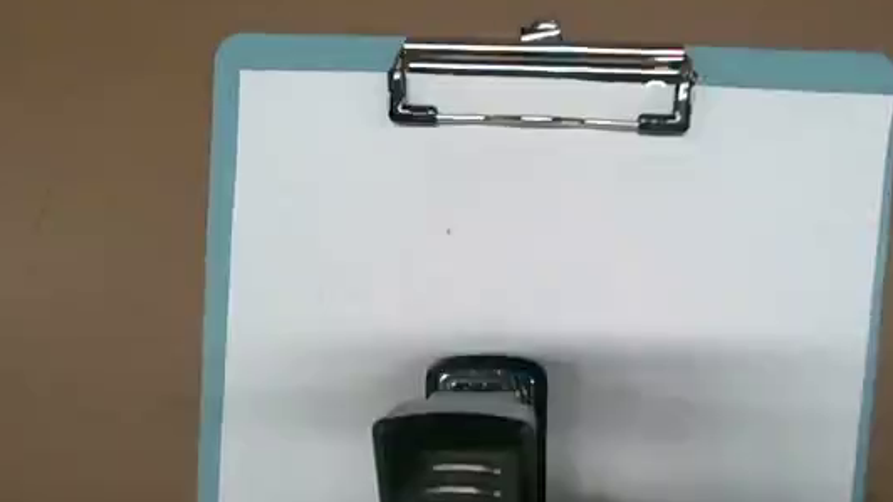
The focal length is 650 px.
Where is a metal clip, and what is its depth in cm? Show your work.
Location: (543, 56)
Opposite edges: (390, 69), (695, 81)
Size in the image = √((695 − 390)² + (81 − 69)²) = 305 px
Actual size ≈ 9.6 cm
Distance from the camera = focal length × actual size ÷ size in the image = 650 × 9.6 ÷ 305 = 20.5 cm
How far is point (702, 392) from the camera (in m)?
0.209
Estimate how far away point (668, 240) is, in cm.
20.7
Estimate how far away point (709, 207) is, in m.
0.205
